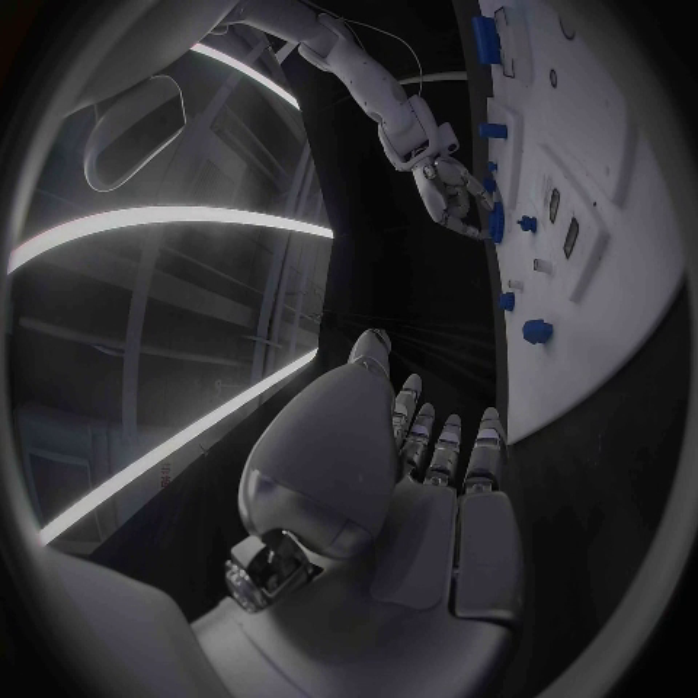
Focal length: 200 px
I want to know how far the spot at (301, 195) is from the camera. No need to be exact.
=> Roughly 2.8 metres from the viewpoint.
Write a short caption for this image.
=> Robotic hands beside a white panel with blue parts
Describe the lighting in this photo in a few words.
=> Dim overall, with bright light strips
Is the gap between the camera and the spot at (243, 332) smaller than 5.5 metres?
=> yes
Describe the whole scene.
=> A wide, round-edged view looks along a robotic hand with jointed fingers in the foreground. Farther off, another robotic arm reaches its hand to a blue piece on a pale panel fitted with several blue parts. Bright light strips cross the left side, and much of the rest is dark.
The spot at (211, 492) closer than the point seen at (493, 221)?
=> no
